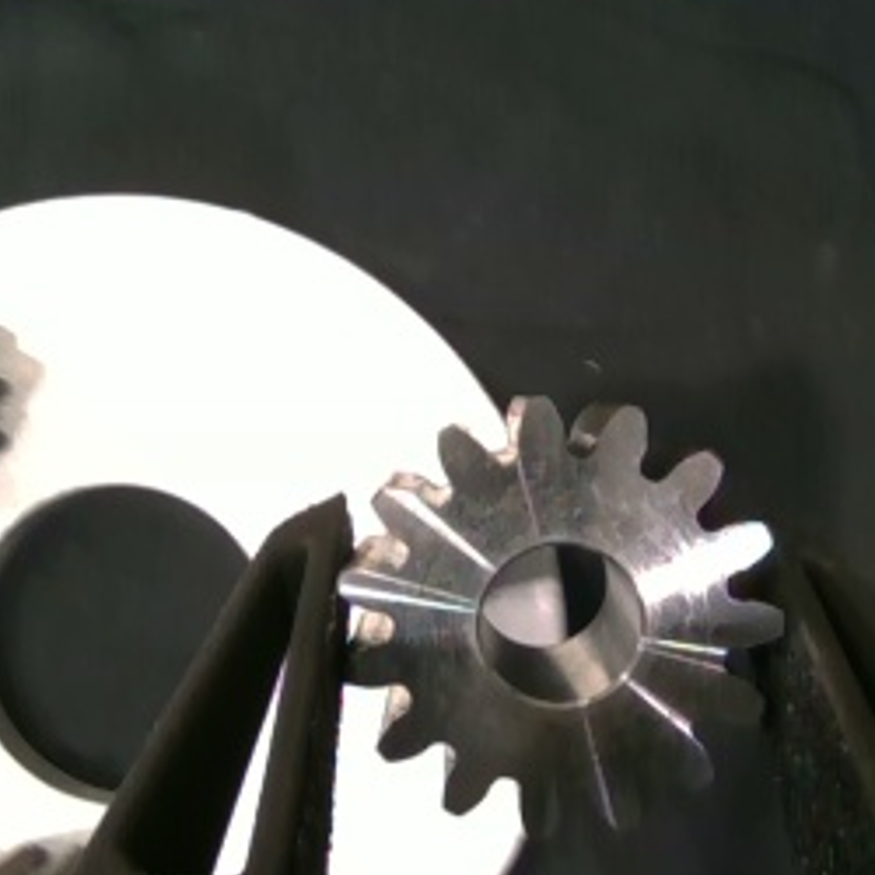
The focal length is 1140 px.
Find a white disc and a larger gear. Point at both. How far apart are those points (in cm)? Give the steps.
White disc: pixel (246, 383), depth ~ 17.5 cm
Larger gear: pixel (526, 684), depth ~ 10.9 cm
Offset in the image plane ~ 5.6 cm
Depth offset = 17.5 - 10.9 = 6.6 cm
Total distance = sqrt(offset in the image plane**2 + depth offset**2) = sqrt(5.6**2 + 6.6**2) = 8.7 cm
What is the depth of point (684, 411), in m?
0.175
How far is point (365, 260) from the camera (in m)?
0.176
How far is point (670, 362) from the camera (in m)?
0.175
